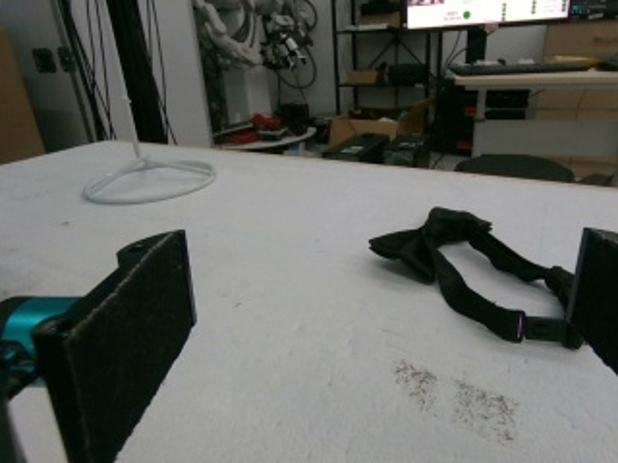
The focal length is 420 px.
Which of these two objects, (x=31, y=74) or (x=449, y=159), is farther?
(x=449, y=159)

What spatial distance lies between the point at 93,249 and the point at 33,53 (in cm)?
210.5

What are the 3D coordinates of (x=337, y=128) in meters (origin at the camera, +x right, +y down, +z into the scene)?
(0.184, -0.661, 2.680)

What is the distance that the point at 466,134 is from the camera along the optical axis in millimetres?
2636

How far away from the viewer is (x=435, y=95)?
2.736m

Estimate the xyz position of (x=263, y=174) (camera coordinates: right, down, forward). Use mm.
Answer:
(-49, -63, 470)

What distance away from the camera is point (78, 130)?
2.006m

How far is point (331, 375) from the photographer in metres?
0.182

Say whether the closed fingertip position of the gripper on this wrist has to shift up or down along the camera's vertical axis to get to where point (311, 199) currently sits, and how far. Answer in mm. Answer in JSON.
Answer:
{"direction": "up", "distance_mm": 36}

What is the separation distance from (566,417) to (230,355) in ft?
0.466

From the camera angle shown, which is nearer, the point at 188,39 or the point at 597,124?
the point at 597,124

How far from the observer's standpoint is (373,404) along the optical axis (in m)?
0.166

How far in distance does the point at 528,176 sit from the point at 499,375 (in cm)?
104.3

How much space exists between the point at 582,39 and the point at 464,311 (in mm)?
2367

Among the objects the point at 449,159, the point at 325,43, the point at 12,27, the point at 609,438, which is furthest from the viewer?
the point at 325,43

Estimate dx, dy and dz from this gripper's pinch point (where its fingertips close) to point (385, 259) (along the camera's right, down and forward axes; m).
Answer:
(0.034, 0.012, 0.161)

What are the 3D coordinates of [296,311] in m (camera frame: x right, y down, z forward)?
(-0.006, 0.043, 0.227)

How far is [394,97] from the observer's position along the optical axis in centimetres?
300.0

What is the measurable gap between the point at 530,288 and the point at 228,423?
6.80 inches

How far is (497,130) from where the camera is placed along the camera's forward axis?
167.1 centimetres

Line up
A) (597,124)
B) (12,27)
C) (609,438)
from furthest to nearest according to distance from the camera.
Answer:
(12,27) → (597,124) → (609,438)

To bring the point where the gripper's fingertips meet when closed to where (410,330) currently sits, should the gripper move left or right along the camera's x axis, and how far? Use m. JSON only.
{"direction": "right", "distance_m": 0.034}

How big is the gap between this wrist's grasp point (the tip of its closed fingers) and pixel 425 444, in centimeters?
8.2

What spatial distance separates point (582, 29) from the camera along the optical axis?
1.942 meters

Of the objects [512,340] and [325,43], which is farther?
[325,43]

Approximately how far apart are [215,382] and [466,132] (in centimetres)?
275.3

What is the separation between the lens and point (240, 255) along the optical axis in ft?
0.966
